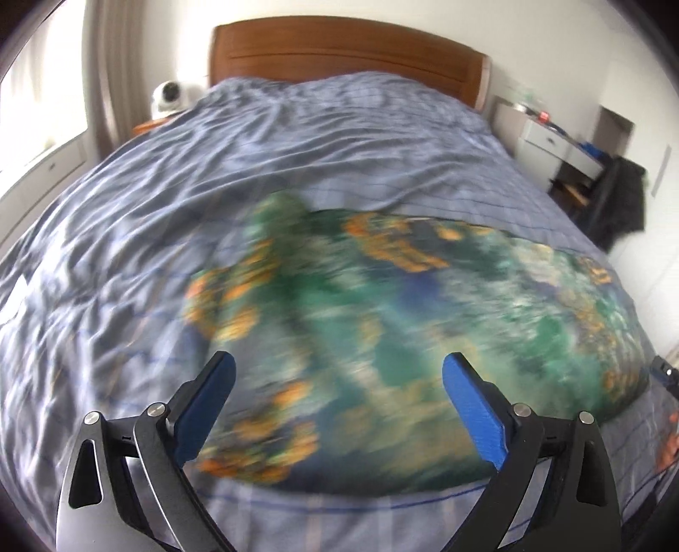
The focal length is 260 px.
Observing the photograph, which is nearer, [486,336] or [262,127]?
[486,336]

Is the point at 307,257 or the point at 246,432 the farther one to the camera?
the point at 307,257

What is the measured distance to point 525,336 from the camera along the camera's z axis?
17.4cm

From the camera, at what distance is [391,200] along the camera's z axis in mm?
413

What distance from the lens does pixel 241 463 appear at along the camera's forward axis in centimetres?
11.3

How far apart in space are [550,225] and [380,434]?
0.626 metres

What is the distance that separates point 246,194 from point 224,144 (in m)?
0.342

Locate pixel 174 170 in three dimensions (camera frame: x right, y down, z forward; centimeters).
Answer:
(-34.1, -23.2, 43.5)

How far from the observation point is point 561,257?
28.1cm

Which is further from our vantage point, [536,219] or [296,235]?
[536,219]

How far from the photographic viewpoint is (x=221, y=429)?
0.119 meters

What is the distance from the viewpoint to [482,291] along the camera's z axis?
206 mm

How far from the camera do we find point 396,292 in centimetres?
19.5

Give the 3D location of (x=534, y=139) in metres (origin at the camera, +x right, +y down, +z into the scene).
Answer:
(1.198, -0.863, 1.075)

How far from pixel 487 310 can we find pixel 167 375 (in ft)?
0.888

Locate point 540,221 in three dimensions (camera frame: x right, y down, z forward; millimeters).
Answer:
(477, -144, 470)

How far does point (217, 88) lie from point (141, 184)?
40.88 inches

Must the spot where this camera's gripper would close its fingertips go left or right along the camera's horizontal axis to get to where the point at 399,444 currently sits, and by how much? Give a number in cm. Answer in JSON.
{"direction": "right", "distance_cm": 3.6}

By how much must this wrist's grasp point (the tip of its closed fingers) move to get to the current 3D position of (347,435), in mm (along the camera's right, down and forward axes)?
(6, 53, 2)

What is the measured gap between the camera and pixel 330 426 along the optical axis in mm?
134

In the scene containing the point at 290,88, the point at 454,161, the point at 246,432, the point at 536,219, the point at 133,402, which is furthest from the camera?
the point at 290,88

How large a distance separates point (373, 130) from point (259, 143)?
423 millimetres

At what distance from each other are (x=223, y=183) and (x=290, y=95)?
3.392ft

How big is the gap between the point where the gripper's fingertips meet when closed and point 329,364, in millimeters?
29

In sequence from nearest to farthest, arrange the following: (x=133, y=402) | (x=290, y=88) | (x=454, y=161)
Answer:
(x=133, y=402)
(x=454, y=161)
(x=290, y=88)

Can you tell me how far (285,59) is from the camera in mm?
1115

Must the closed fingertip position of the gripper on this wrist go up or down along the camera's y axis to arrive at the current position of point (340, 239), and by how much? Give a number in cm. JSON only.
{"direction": "up", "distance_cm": 7.3}
